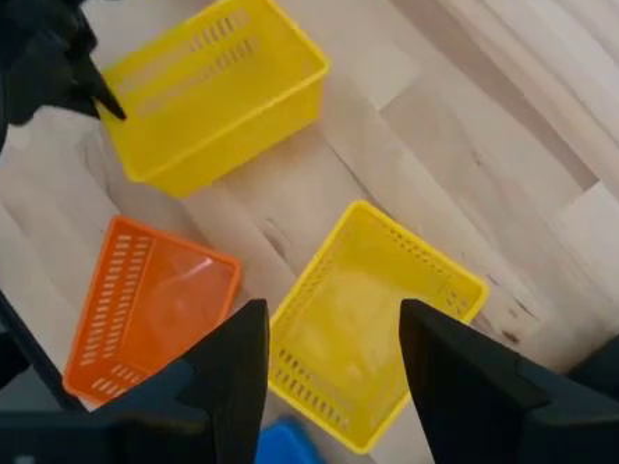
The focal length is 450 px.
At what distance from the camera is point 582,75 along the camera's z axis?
1.157ft

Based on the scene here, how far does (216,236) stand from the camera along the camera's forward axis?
1.306 feet

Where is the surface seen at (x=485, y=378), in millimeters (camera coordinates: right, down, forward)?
(27, 22, 69)

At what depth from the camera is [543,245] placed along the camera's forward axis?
14.13 inches

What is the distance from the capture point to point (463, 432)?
0.250 ft

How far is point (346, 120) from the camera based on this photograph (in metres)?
0.38

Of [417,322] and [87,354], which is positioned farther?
[87,354]

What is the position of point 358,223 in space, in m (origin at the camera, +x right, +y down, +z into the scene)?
(0.039, -0.006, 0.359)

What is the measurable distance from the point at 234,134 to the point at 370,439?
0.24 m

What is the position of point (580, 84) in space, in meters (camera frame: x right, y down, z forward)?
(0.208, -0.113, 0.353)

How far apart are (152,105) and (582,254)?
36.2cm

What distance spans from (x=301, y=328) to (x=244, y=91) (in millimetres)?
209

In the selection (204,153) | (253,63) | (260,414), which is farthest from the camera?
(253,63)

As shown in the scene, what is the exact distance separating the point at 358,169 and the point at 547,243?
159 mm

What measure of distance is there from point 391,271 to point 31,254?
13.39 inches

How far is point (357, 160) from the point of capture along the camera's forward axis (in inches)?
14.92

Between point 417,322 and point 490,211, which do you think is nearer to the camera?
point 417,322

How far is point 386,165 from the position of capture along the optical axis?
0.38 metres

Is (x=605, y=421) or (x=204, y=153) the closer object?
(x=605, y=421)

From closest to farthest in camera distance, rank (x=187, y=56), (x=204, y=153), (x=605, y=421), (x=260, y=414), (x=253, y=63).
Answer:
(x=605, y=421), (x=260, y=414), (x=204, y=153), (x=187, y=56), (x=253, y=63)

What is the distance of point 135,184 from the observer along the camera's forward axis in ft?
1.34

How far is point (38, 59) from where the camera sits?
0.23 metres

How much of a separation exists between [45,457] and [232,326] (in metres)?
0.05
